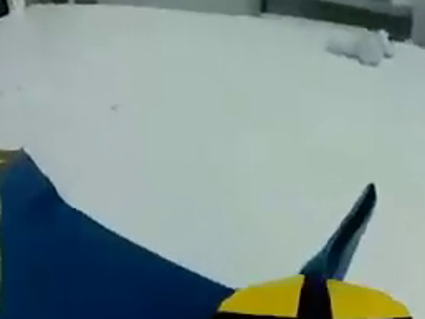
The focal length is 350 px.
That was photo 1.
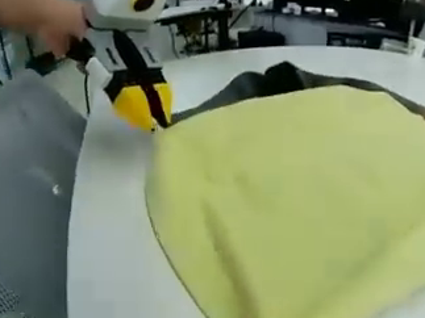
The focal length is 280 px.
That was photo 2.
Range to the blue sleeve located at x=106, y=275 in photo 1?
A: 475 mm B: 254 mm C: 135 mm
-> B
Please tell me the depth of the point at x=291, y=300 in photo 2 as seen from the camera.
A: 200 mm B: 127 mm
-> B
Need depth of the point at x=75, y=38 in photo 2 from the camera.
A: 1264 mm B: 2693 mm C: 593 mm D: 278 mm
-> D
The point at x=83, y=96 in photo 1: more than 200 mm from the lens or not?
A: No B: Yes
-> B
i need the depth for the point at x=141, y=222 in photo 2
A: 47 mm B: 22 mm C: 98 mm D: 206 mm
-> D
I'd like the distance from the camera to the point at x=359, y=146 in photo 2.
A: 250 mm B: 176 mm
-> A
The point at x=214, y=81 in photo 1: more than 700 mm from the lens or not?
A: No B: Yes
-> A
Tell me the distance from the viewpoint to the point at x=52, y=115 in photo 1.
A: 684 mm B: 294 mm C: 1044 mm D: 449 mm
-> D
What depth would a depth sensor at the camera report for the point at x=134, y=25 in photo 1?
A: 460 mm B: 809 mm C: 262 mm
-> B
